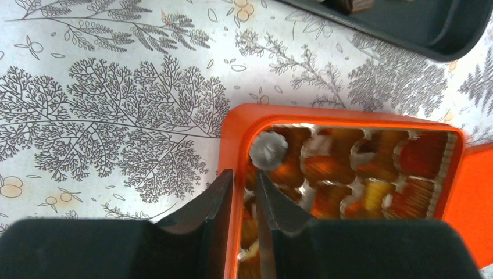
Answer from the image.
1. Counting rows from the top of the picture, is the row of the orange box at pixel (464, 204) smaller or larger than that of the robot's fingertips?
larger
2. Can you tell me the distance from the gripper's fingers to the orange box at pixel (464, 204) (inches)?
about 12.3 in
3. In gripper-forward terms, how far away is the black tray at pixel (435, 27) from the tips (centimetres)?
about 14.4 cm
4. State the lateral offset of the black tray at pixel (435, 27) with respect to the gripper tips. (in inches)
6.8 in to the right
